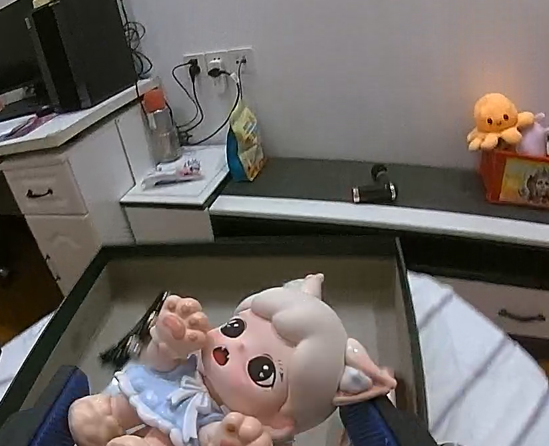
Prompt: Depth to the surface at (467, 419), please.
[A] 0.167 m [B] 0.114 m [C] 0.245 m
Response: C

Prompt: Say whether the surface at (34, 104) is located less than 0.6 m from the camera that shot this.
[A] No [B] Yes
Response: A

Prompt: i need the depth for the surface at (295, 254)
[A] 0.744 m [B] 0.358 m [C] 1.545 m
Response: B

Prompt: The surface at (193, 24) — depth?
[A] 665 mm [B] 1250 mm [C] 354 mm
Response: B

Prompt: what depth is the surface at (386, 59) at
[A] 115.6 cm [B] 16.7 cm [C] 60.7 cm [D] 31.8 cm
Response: A

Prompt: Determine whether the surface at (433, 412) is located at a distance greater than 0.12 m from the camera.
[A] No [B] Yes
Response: B

